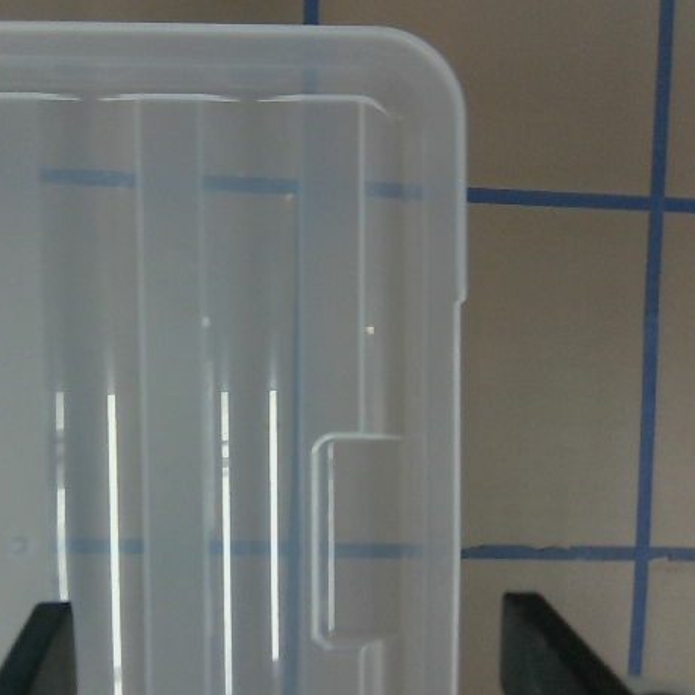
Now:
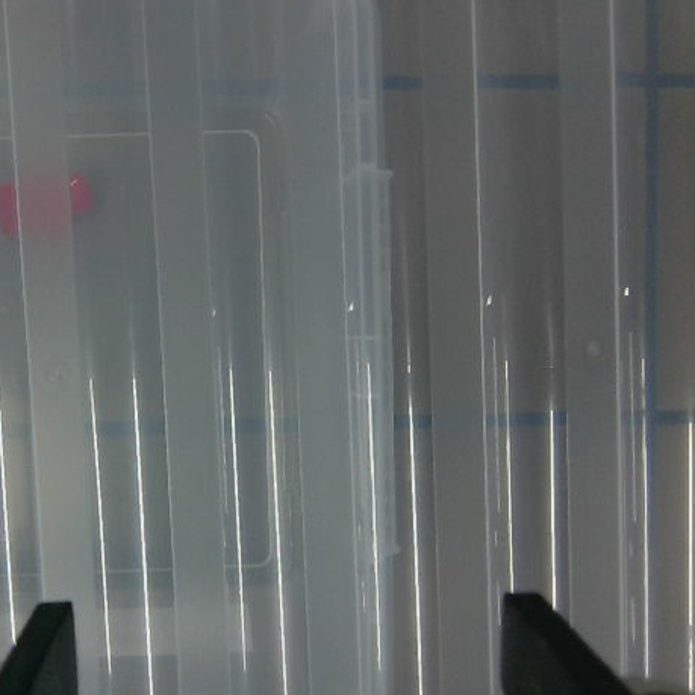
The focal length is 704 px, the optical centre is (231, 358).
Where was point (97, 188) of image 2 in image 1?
out of view
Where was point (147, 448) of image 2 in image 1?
out of view
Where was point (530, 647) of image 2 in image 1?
on the gripper
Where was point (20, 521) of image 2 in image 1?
out of view
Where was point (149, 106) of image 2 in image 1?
out of view
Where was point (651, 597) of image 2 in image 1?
out of view
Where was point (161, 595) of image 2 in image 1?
out of view
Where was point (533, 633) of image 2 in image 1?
on the gripper
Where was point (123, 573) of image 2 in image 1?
out of view
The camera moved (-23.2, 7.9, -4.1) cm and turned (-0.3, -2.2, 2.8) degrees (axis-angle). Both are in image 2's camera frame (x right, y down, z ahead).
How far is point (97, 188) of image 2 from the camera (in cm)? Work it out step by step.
Same point in image 1: out of view, so can't triangulate
Depth by eye: about 48.4 cm
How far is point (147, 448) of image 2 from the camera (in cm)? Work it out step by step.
Same point in image 1: out of view, so can't triangulate
Depth by eye: about 49.6 cm
